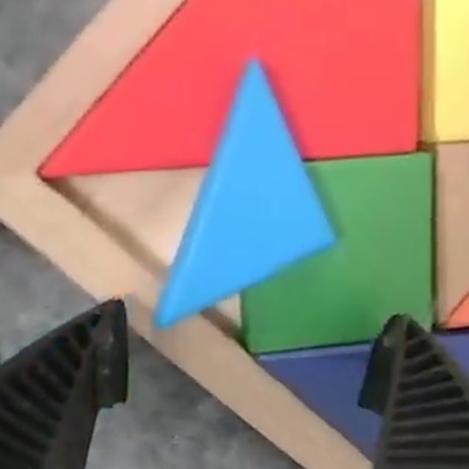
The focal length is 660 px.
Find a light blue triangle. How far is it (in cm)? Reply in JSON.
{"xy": [247, 203], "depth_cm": 11.9}
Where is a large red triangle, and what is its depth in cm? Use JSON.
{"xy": [306, 43], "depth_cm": 11.9}
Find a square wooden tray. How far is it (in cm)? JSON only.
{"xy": [138, 13], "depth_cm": 11.9}
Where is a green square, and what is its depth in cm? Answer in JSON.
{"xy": [349, 253], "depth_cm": 12.5}
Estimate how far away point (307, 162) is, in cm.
12.3
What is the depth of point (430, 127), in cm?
12.3
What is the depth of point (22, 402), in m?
0.097
